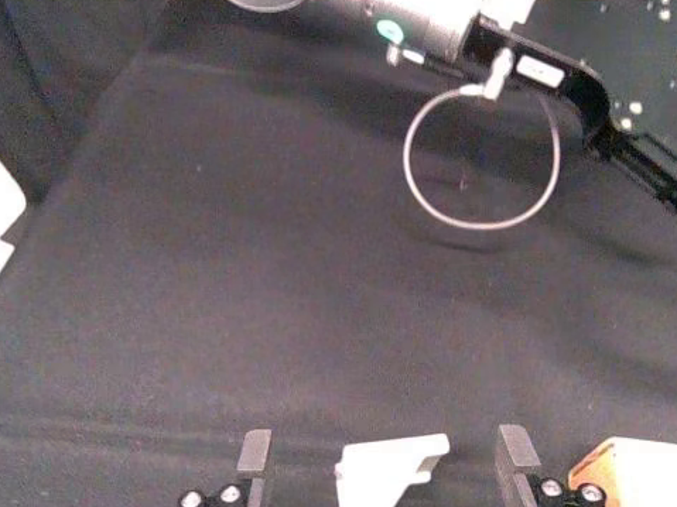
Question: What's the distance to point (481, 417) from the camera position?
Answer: 25.4 cm from the camera.

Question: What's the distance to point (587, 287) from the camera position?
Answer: 31.2 cm from the camera.

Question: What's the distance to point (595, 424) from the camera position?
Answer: 25.9 cm from the camera.

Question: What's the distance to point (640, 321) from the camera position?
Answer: 30.2 cm from the camera.

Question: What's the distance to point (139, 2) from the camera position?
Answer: 82.0 cm from the camera.

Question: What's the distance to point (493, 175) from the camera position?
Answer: 35.9 cm from the camera.

